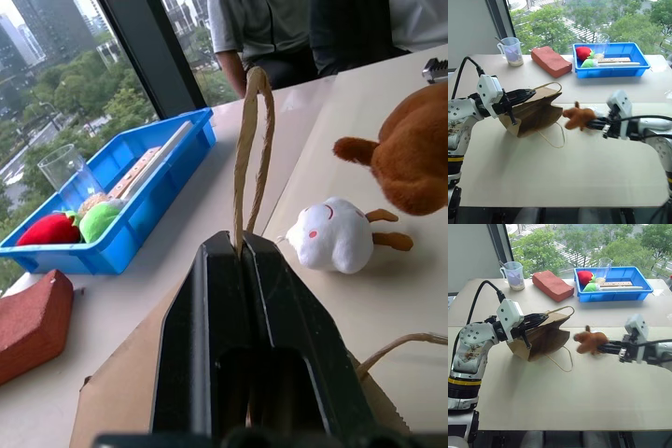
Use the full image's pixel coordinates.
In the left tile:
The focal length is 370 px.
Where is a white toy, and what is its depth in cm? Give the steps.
Position in the image: (338, 233)
Edges: (298, 255), (393, 213)
Size in pixels = sqrt((393 - 298)**2 + (255 - 213)**2) = 104 px
True size ~ 9.0 cm
Distance from the camera = focal length * true size / size in pixels = 370 * 9.0 / 104 = 32.0 cm
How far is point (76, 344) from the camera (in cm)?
40.1
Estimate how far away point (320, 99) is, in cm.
66.0
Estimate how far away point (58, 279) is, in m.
0.461
